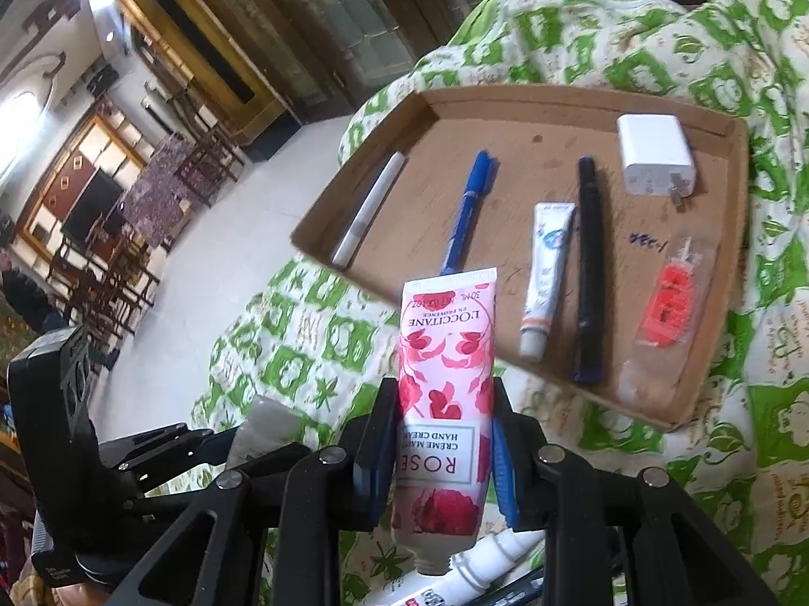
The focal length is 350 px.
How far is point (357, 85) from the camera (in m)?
1.700
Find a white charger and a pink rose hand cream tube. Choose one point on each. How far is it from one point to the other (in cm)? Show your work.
White charger: at (656, 153), depth ~ 17.0 cm
Pink rose hand cream tube: at (446, 397), depth ~ 10.1 cm
Offset across the image ~ 17.4 cm
Depth offset = 17.0 - 10.1 = 6.9 cm
Total distance = sqrt(offset across the image**2 + depth offset**2) = sqrt(17.4**2 + 6.9**2) = 18.7 cm
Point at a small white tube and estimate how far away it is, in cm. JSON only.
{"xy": [546, 278], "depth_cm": 18.5}
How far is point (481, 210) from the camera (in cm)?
24.4
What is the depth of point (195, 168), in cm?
245.3
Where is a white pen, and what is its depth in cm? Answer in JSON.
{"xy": [367, 210], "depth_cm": 29.2}
